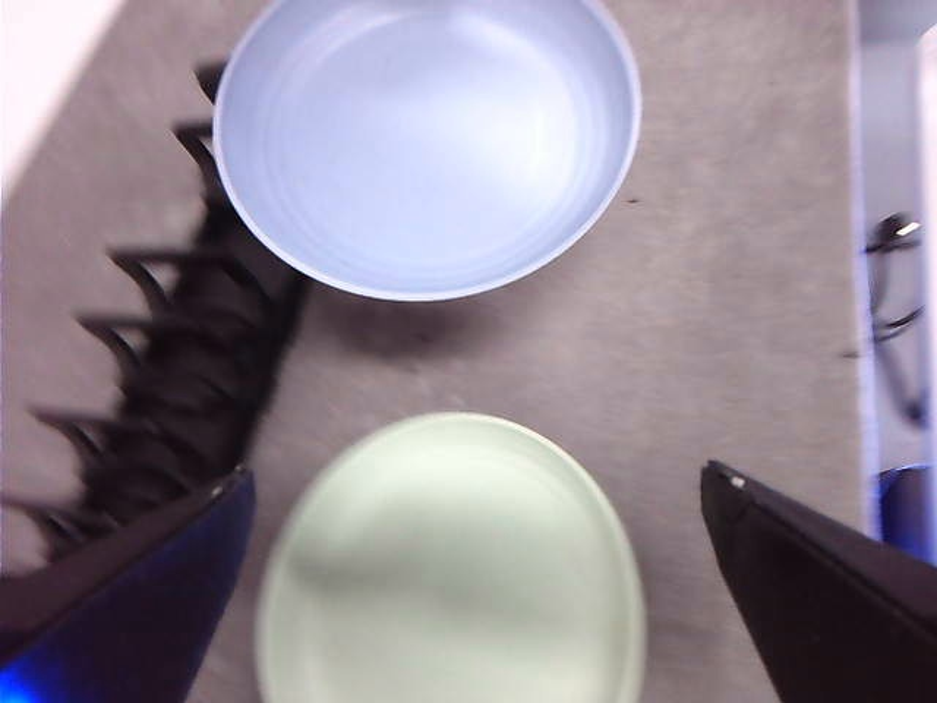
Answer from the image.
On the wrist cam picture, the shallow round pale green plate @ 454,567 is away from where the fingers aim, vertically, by 6.3 inches down.
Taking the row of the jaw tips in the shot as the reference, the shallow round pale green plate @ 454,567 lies below it.
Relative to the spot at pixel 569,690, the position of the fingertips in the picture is higher.
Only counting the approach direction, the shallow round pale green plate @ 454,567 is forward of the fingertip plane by 6.9 inches.
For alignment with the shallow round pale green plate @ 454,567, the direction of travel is left.
